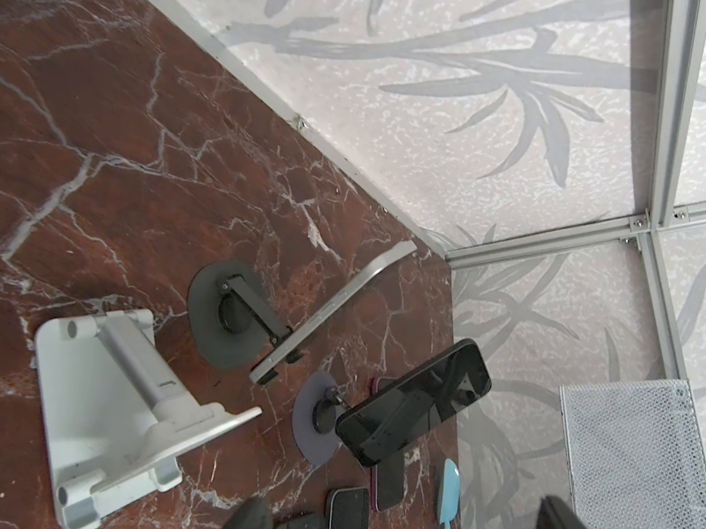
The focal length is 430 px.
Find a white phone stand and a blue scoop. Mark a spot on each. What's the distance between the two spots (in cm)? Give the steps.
White phone stand: at (123, 414), depth: about 26.4 cm
Blue scoop: at (447, 494), depth: about 66.7 cm
Offset in the image plane: about 33.8 cm
Depth offset = 66.7 - 26.4 = 40.3 cm
Total distance = sqrt(offset in the image plane^2 + depth offset^2) = sqrt(33.8^2 + 40.3^2) = 52.6 cm
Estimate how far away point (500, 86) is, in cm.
49.0
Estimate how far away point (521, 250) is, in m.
0.855
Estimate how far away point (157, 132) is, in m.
0.323
